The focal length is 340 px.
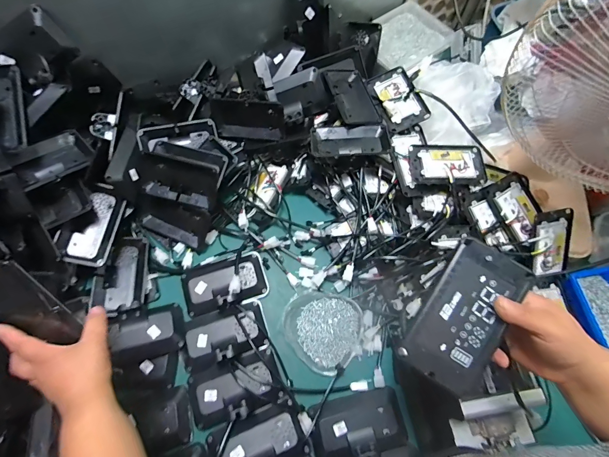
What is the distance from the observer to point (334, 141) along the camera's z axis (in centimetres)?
70.3

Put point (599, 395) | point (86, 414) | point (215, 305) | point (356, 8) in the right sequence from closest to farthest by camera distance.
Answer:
point (599, 395) < point (86, 414) < point (215, 305) < point (356, 8)

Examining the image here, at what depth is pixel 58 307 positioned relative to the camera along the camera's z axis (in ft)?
1.401

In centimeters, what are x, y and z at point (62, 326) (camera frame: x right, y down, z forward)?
(-30.7, 12.4, 42.9)

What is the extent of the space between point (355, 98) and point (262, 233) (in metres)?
0.362

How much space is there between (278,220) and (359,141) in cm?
23.5

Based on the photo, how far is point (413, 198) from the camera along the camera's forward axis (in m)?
0.690

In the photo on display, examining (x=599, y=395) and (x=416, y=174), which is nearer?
(x=599, y=395)

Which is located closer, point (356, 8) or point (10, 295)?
point (10, 295)

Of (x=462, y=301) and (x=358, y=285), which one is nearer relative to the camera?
(x=462, y=301)

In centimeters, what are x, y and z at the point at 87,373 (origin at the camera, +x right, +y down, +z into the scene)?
(-25.9, 17.3, 40.3)

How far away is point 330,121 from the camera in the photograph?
0.764 meters

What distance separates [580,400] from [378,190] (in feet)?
1.475

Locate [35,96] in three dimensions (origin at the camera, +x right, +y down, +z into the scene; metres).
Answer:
(-0.477, -0.233, 0.599)

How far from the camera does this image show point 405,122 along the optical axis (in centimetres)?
70.8

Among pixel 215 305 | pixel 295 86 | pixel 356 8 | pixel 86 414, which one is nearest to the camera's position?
pixel 86 414

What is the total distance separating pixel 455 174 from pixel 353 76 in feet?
1.054

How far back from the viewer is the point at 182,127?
2.392 feet

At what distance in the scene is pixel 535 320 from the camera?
13.22 inches

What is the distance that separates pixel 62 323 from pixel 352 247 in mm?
480

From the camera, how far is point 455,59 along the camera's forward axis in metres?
0.821

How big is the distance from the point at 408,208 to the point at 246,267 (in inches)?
13.96

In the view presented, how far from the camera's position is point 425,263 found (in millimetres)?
646
